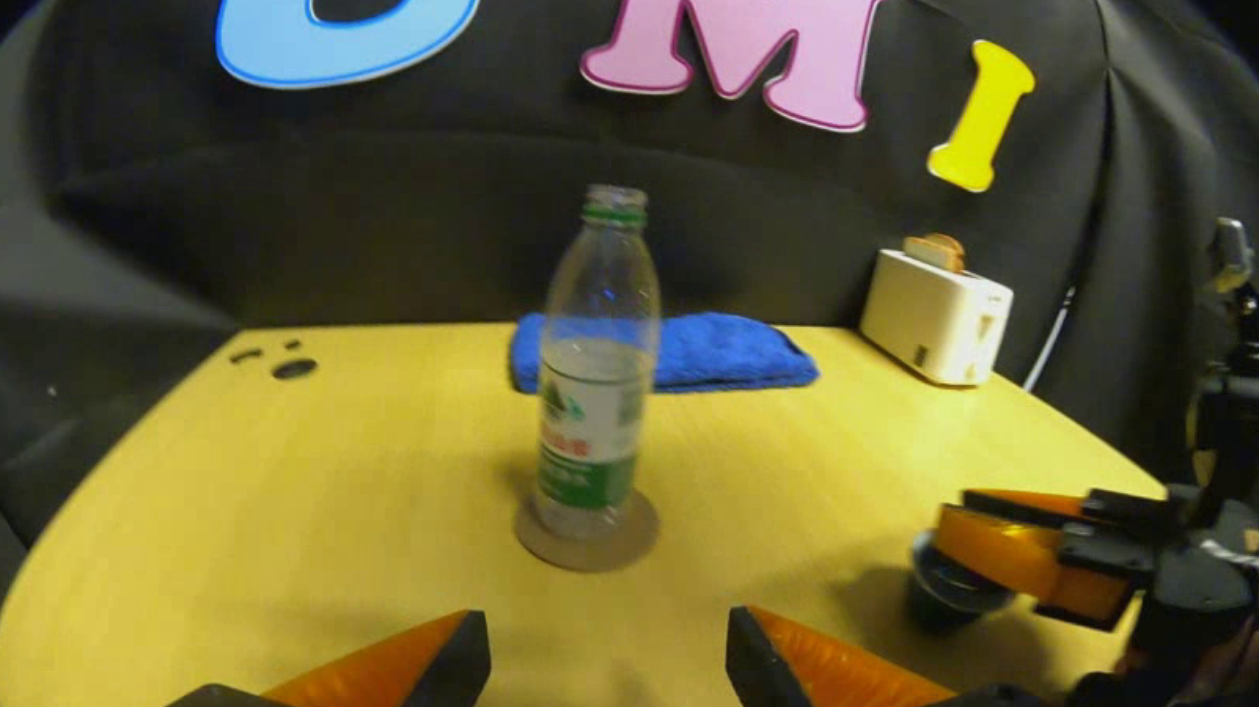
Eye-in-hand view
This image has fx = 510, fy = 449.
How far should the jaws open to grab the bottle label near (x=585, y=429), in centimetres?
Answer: 5.2 centimetres
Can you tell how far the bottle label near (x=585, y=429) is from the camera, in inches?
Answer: 10.2 inches
